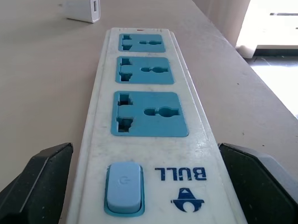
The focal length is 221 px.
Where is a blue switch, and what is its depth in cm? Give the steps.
Location: (125, 187)
Edges: (124, 162), (124, 216)
Apparent size = 216 - 162 = 54 px
Real size ≈ 1.9 cm
Depth = focal length * real size / apparent size = 221 * 1.9 / 54 = 7.8 cm
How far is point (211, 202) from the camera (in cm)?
7.0
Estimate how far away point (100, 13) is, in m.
0.301
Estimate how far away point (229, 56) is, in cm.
21.6
